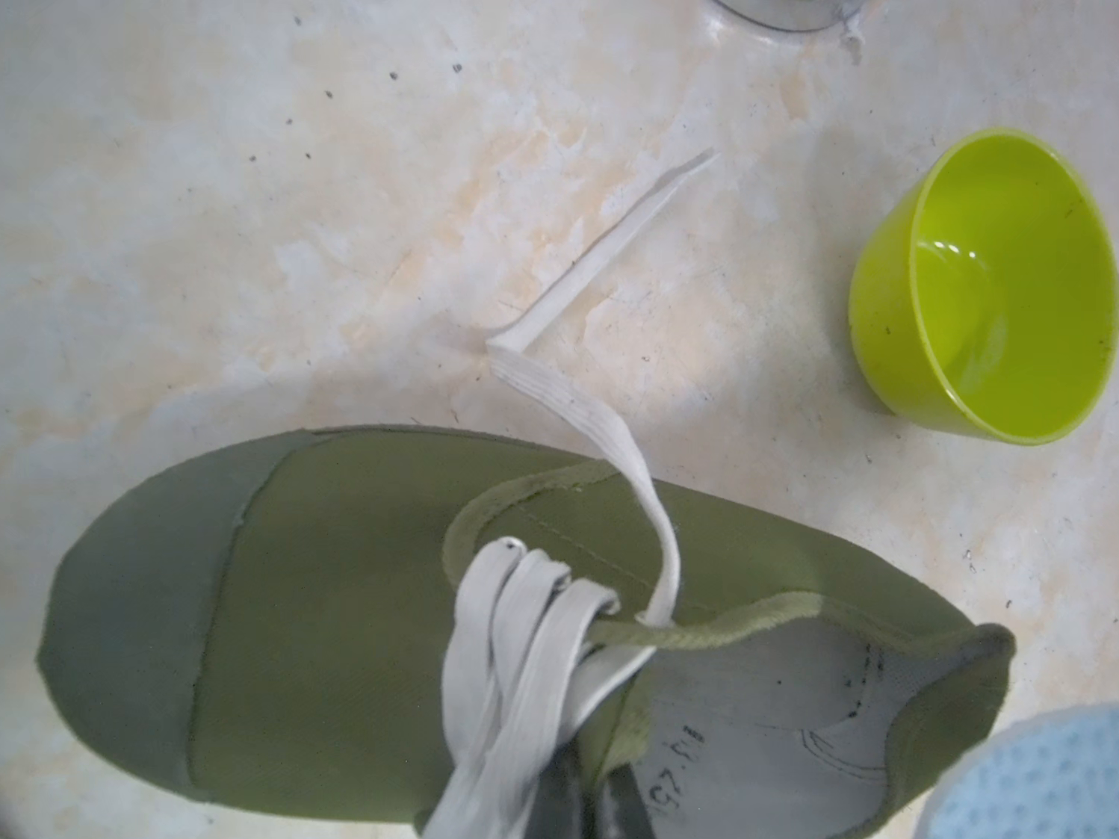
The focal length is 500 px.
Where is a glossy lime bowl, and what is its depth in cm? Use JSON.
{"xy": [985, 290], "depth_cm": 22.6}
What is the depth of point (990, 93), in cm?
26.1
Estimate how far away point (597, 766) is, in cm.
7.7
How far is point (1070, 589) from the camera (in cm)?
26.6
